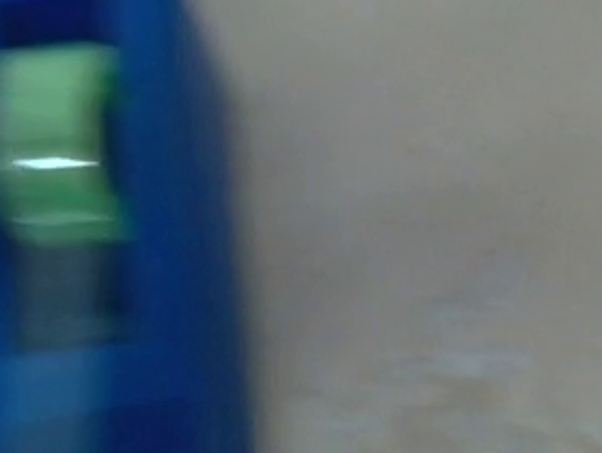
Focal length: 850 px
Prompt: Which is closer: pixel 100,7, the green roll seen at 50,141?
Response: the green roll seen at 50,141

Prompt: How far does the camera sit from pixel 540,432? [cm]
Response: 21.5 cm

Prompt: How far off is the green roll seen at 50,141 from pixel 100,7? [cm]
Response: 4.7 cm

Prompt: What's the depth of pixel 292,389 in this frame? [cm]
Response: 22.8 cm

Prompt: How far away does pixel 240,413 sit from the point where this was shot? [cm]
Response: 21.5 cm

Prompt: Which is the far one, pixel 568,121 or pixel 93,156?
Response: pixel 568,121

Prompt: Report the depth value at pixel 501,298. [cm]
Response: 23.1 cm

